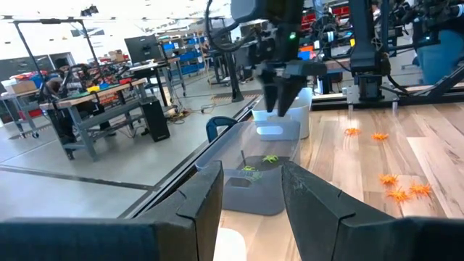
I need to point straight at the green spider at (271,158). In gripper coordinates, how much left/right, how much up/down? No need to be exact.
Right: 7 cm / down: 16 cm
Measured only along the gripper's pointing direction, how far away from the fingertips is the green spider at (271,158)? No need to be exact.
35 cm
